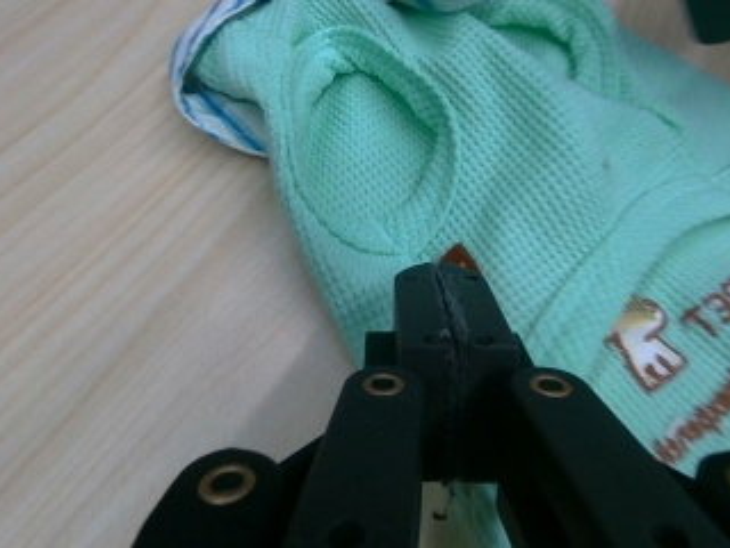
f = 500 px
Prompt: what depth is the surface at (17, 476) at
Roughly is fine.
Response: 12 centimetres

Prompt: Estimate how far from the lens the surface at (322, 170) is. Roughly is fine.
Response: 14 centimetres

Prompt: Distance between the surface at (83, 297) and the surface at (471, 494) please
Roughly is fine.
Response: 12 centimetres

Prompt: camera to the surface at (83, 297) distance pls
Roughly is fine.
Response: 14 centimetres

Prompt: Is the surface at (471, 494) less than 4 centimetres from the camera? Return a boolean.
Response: false

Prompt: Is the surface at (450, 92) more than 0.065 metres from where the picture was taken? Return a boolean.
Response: true

